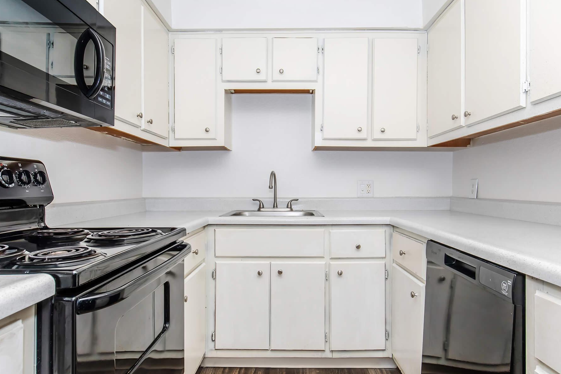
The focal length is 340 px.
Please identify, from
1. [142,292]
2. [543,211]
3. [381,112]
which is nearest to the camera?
[142,292]

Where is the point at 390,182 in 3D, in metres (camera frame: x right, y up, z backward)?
(0.83, 0.03, -2.52)

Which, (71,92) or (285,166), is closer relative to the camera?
(71,92)

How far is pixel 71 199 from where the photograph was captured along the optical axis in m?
1.68

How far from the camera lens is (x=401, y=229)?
5.96ft

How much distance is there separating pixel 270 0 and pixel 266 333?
219 centimetres

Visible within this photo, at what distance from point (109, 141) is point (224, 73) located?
2.72 ft

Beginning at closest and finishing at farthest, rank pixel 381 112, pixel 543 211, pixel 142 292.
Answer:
1. pixel 142 292
2. pixel 543 211
3. pixel 381 112

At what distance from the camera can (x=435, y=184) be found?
252cm

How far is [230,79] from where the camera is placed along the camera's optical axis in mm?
2268

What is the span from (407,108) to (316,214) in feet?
3.05

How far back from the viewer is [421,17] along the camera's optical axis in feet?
7.80

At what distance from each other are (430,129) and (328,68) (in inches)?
30.5

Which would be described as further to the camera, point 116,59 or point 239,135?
point 239,135

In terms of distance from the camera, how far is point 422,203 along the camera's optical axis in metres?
2.49

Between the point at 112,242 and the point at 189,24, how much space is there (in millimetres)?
1887

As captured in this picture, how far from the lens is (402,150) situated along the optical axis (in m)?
2.50

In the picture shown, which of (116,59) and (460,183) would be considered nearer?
(116,59)

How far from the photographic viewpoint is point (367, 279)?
1929 millimetres

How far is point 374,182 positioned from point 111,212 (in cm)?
178

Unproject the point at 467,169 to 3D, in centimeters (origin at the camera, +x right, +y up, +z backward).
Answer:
(129, 12, -229)

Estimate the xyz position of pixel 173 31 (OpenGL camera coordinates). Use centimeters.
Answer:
(-70, 102, -229)

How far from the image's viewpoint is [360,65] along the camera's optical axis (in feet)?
7.33
